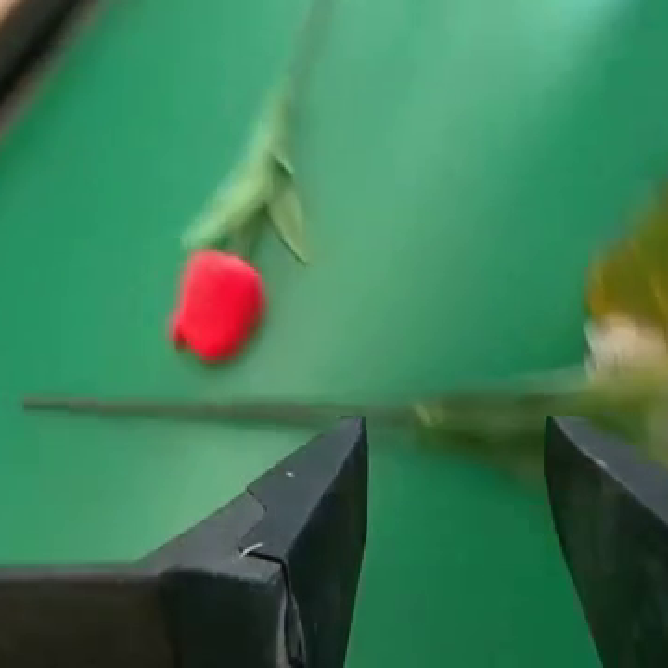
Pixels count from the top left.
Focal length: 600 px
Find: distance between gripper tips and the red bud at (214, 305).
17.4 cm
